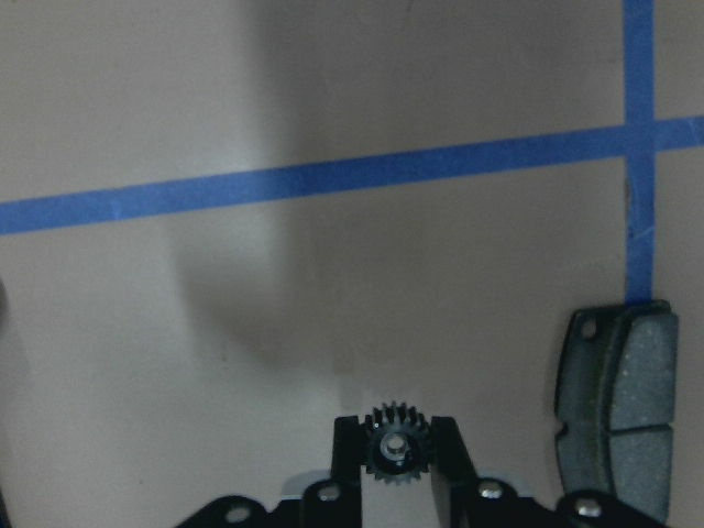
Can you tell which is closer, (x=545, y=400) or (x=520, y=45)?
(x=520, y=45)

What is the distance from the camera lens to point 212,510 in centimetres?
10.5

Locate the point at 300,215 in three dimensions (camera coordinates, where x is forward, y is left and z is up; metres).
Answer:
(0.160, 0.017, 0.016)

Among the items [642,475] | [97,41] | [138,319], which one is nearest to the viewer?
[97,41]

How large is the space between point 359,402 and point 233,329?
0.050 m

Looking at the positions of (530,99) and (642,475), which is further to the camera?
(642,475)

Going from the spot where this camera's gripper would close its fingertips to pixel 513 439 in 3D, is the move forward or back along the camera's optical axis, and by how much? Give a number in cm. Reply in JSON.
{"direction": "forward", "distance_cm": 2.6}

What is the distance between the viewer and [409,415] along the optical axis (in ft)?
0.482

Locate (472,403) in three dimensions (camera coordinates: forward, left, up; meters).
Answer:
(0.181, -0.042, -0.049)

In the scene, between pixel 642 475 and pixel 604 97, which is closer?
pixel 604 97

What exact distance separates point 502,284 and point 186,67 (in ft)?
0.391

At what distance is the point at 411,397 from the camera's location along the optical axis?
0.179m

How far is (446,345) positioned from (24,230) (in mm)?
138

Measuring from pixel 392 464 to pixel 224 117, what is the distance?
11.2 centimetres

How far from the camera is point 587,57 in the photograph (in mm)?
155

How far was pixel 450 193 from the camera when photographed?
162 millimetres

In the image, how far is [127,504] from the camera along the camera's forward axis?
0.180 meters

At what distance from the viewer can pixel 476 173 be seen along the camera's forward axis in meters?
0.161

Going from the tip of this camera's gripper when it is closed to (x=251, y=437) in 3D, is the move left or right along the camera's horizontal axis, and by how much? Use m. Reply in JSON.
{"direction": "left", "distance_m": 0.048}

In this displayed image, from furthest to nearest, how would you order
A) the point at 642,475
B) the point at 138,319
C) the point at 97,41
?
1. the point at 642,475
2. the point at 138,319
3. the point at 97,41

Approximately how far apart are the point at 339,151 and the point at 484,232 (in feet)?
0.177

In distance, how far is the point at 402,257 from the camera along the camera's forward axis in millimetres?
166

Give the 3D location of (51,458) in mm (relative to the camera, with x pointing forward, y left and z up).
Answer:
(173, 104, -66)

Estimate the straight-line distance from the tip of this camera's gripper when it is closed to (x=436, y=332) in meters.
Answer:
0.040

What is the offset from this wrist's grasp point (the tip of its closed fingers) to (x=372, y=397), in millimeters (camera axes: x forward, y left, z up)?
(17, 6, 12)

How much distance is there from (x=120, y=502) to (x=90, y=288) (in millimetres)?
79

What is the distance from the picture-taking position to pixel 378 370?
0.175 m
